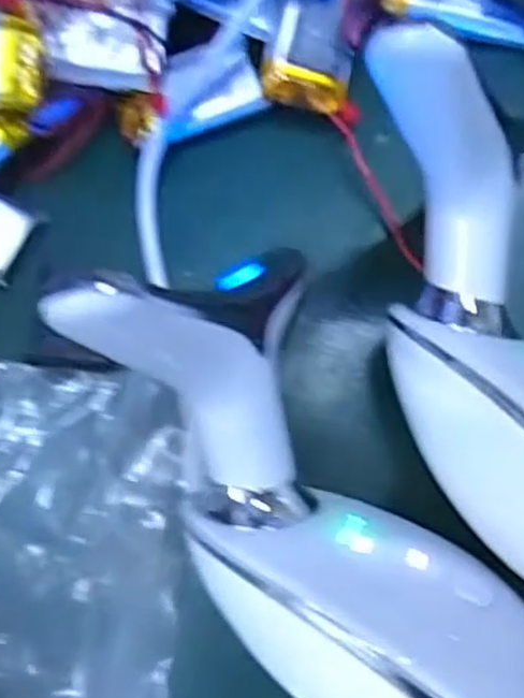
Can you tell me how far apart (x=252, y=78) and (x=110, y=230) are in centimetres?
5.3

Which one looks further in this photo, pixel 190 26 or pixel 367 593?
pixel 190 26

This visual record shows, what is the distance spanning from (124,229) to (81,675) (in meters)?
0.110

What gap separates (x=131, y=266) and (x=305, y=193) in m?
0.052

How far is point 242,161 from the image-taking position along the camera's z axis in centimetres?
21.4

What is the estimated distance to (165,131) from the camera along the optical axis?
0.200 metres

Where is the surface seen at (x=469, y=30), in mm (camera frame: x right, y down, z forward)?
(55, -84, 213)

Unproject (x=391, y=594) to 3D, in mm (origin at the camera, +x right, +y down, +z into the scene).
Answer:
(24, 45, 139)

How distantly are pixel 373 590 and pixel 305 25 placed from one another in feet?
0.468

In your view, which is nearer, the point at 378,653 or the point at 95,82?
the point at 378,653

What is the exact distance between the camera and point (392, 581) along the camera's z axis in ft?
0.466

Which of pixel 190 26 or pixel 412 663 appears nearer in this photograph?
pixel 412 663

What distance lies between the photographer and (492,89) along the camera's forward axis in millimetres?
216

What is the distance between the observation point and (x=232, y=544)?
14.6cm

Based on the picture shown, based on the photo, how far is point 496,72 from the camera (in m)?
0.214

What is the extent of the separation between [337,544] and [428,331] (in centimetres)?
4.9

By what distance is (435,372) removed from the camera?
15.7 centimetres

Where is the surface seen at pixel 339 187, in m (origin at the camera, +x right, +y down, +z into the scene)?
(0.021, -0.043, 0.215)

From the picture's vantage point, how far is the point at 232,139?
0.695 ft

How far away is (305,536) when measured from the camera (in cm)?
14.8
